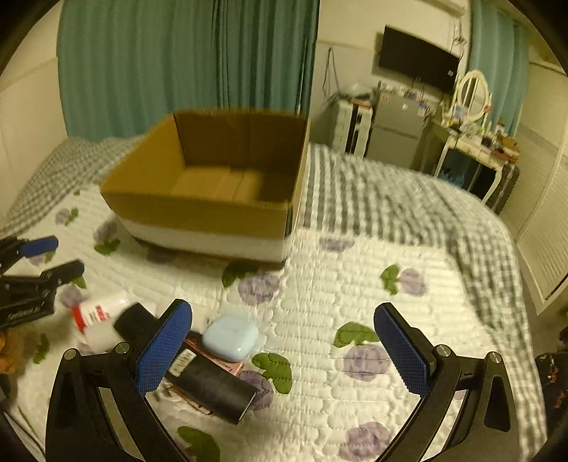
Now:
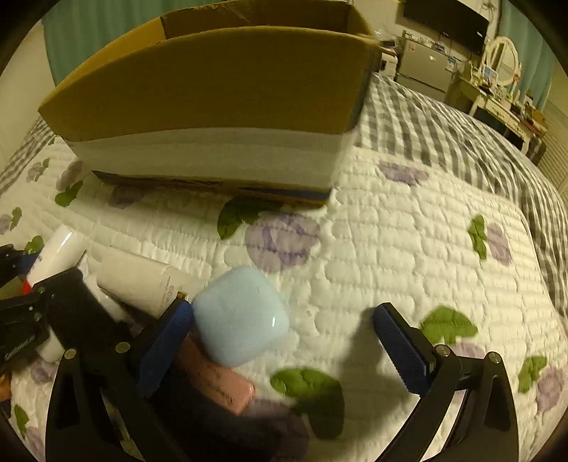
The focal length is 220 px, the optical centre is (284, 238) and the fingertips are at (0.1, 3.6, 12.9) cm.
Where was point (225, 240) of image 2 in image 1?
[227, 287]
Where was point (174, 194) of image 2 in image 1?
[194, 259]
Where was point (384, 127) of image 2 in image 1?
[328, 209]
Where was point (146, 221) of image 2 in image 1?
[177, 275]
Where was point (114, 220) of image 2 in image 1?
[152, 272]
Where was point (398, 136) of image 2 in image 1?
[338, 215]
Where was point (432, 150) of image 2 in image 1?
[362, 222]
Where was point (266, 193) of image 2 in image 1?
[249, 262]
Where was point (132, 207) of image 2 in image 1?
[166, 265]
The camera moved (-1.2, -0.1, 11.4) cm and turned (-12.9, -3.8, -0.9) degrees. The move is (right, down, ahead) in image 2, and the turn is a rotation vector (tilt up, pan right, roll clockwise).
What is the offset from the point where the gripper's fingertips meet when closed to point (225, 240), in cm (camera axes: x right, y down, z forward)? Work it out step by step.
Match in image 1: (227, 287)
Lens distortion: too large to triangulate
Depth by eye: about 13.6 cm
Right of the camera = (x - centre x) * depth / focal length = (225 - 284) * 13.6 / 220 = -3.6 cm
Down from the camera = (y - centre y) * depth / focal length = (240 - 238) * 13.6 / 220 = 0.1 cm
From the fingertips = (right, down, depth) - fingertips = (-3.6, 0.1, 13.6) - (0.1, 3.6, 12.9) = (-3.7, -3.5, 0.7) cm
Between the fingers? no
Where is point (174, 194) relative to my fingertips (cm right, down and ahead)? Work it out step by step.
Match in image 1: (194, 259)
Lens distortion: too large to triangulate
Depth by eye: about 15.1 cm
Right of the camera: about -8.4 cm
Down from the camera: about -3.4 cm
From the fingertips = (right, down, depth) - fingertips = (-8.4, -3.4, 15.1) - (0.1, 3.6, 12.9) = (-8.5, -7.0, 2.2) cm
Between the fingers? no
